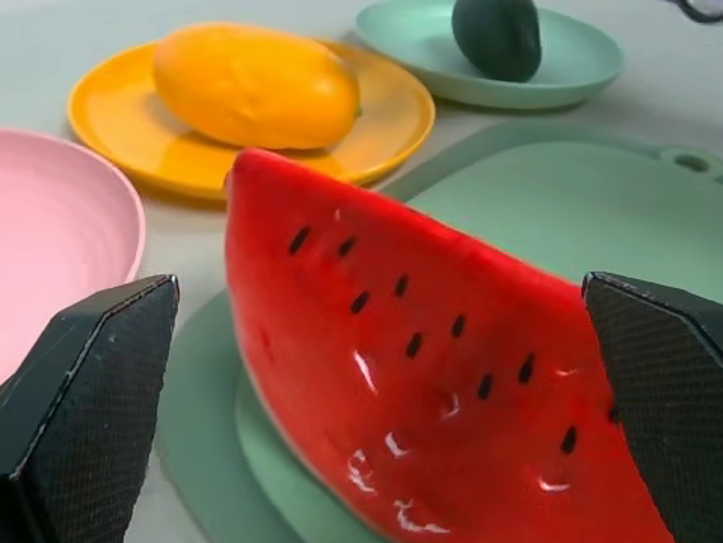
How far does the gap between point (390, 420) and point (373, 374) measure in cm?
1.1

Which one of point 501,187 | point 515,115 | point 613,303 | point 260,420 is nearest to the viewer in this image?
point 613,303

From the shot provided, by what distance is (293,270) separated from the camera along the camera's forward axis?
149mm

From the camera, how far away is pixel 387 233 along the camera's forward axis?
0.136 metres

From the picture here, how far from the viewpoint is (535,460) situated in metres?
0.125

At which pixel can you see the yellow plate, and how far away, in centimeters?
(116, 127), 30.0 centimeters

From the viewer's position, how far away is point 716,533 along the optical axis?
72 millimetres

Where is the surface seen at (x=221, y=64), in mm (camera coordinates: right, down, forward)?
(-68, -101, 282)

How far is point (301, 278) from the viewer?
0.148m

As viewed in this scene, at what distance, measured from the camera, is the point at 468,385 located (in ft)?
0.426

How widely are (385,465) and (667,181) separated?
245 mm

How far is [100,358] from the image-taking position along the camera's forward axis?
71 mm

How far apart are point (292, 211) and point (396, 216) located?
0.028 m

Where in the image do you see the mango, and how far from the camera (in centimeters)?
(252, 86), 28.0 centimeters

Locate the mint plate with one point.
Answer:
(572, 68)

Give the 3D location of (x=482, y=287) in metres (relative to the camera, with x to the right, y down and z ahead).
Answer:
(0.024, 0.003, 0.123)

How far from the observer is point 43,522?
5.9cm

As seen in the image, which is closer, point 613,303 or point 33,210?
point 613,303

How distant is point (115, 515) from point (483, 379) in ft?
0.256

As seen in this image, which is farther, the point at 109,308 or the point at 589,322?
the point at 589,322
